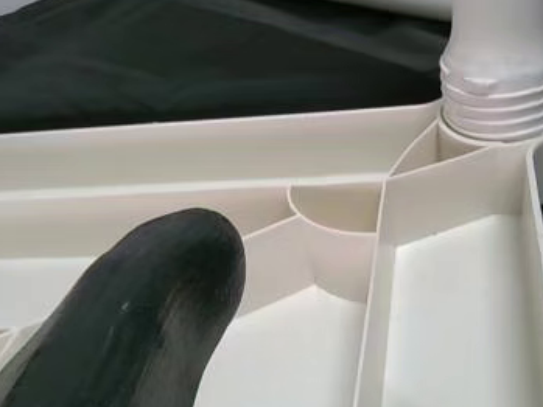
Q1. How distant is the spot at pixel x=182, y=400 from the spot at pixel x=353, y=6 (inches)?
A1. 16.1in

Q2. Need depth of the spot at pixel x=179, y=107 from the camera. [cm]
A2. 37.3cm

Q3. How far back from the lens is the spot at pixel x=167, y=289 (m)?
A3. 0.077m

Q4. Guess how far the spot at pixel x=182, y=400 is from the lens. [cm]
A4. 8.2cm

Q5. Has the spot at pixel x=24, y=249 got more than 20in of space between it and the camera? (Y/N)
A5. N

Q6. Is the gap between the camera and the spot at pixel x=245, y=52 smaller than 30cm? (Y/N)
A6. N

